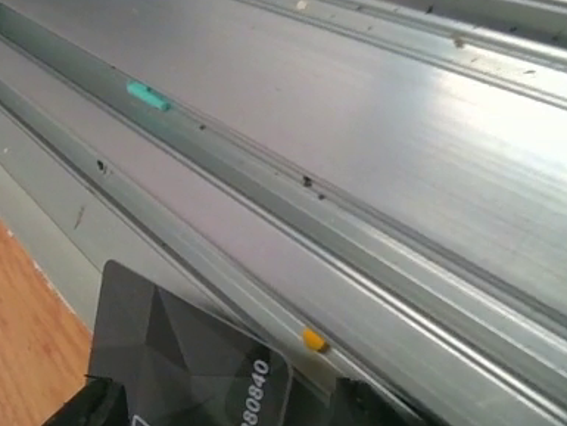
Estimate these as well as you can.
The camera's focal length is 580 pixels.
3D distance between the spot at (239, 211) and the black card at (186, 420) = 0.04 m
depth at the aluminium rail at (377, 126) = 0.08 m
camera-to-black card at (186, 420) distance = 0.10 m
